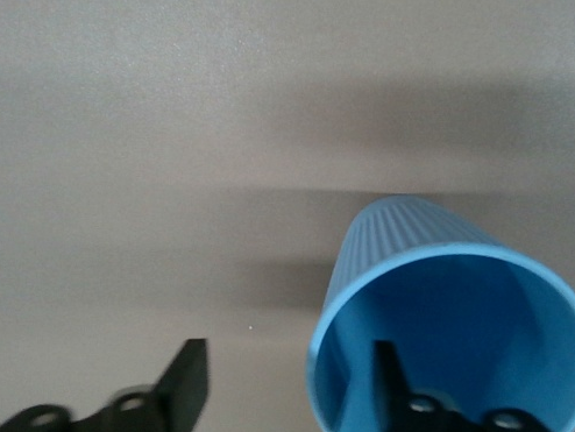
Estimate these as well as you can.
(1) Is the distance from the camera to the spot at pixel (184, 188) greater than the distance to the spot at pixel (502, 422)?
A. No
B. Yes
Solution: B
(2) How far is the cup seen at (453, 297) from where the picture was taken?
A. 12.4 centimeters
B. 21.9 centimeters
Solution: B
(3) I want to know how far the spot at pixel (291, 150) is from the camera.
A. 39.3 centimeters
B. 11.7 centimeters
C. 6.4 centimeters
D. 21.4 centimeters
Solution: D
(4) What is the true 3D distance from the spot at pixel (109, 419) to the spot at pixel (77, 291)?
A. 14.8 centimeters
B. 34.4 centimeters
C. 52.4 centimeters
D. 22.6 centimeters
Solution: A
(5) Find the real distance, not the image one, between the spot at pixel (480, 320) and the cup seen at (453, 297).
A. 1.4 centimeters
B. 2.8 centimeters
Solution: B
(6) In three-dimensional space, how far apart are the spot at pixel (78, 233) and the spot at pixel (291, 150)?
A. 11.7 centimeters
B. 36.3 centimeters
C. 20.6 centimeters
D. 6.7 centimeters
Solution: A
